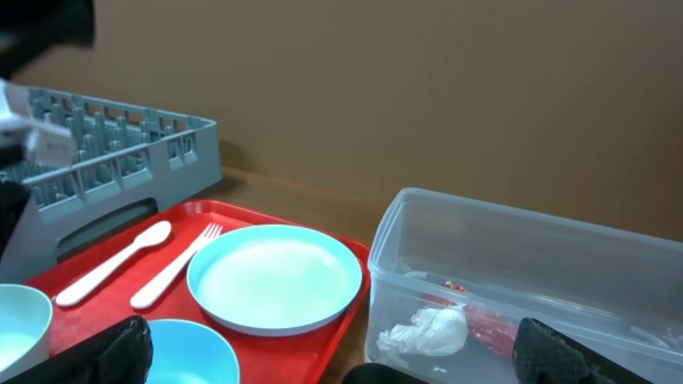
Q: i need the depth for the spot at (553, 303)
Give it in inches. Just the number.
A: 16
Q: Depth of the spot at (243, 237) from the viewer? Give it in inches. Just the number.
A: 18
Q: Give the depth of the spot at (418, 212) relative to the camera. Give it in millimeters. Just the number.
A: 426
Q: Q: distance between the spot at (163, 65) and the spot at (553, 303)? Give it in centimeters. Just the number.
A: 73
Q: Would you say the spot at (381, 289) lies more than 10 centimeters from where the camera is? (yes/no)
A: yes
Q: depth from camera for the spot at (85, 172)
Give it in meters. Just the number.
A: 0.42
